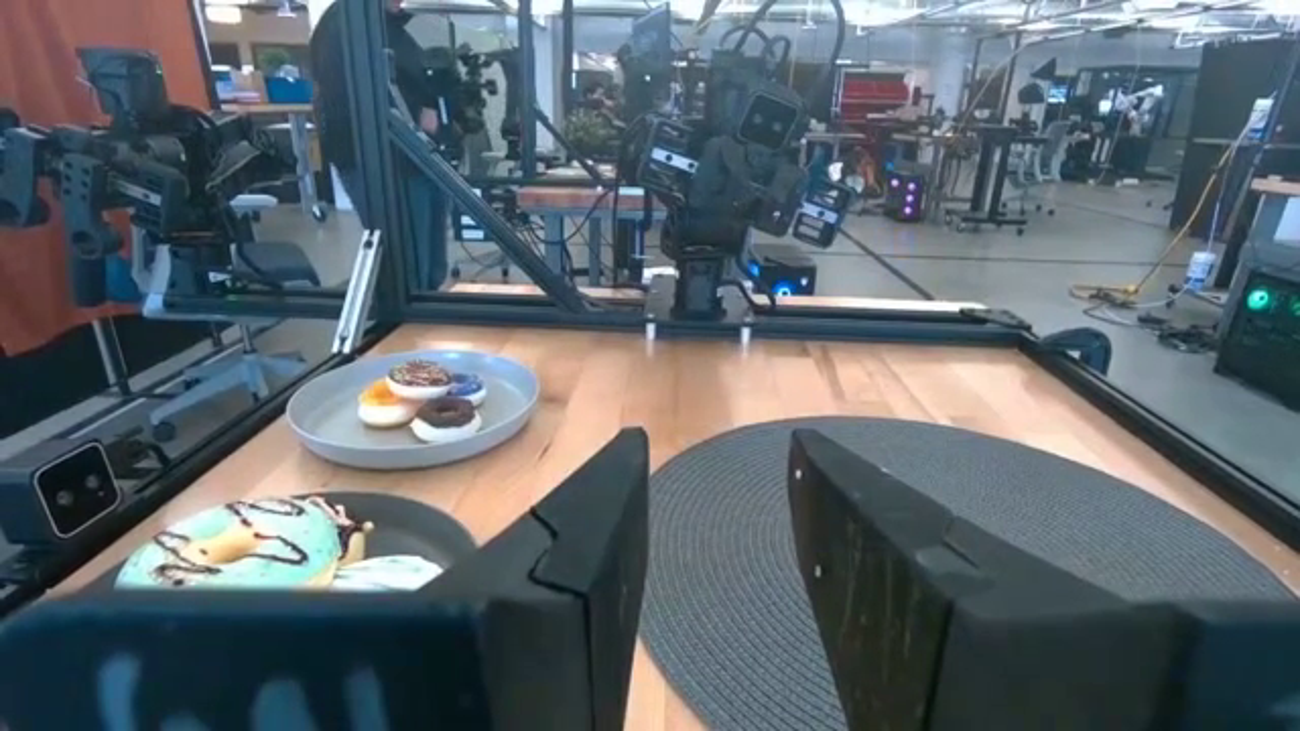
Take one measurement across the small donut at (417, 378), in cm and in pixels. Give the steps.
Real size ≈ 4.5 cm
Edges: (388, 380), (449, 380)
Size in pixels = 449 − 388 = 61 px
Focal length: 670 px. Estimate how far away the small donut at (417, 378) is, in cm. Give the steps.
Distance = focal length × real size / size in pixels = 670 × 4.5 / 61 = 49.4 cm
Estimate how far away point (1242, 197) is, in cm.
290.5
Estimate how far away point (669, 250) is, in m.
0.732
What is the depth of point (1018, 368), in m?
0.681
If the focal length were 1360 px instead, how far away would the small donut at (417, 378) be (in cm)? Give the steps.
Distance = focal length × real size / size in pixels = 1360 × 4.5 / 61 = 100.3 cm
